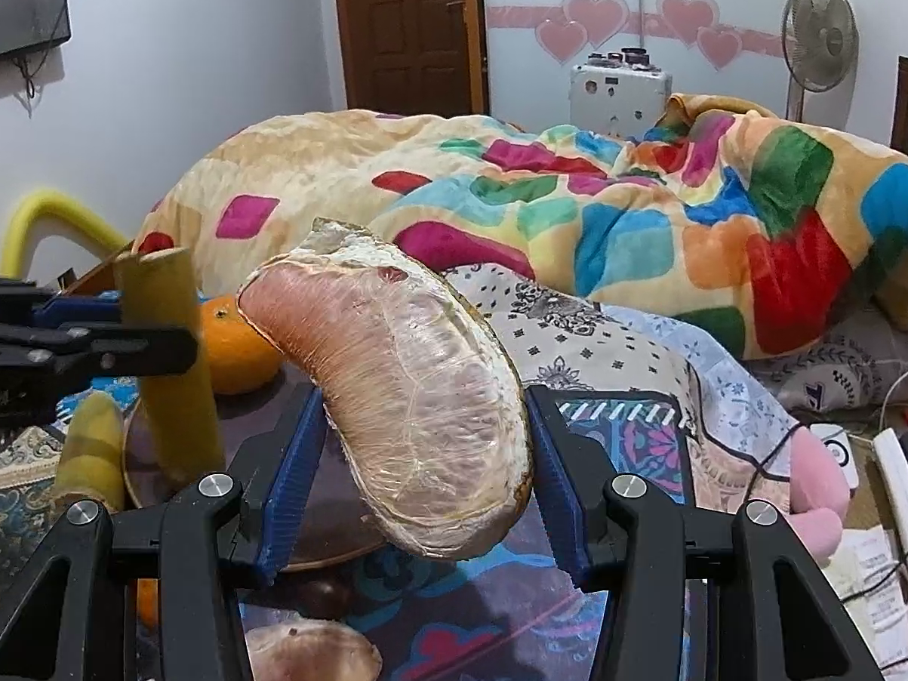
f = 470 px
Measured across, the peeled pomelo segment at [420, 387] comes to 0.047 meters.
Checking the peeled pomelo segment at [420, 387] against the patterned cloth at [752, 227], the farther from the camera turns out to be the patterned cloth.
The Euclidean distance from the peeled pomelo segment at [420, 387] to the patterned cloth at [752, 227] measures 0.533 meters.
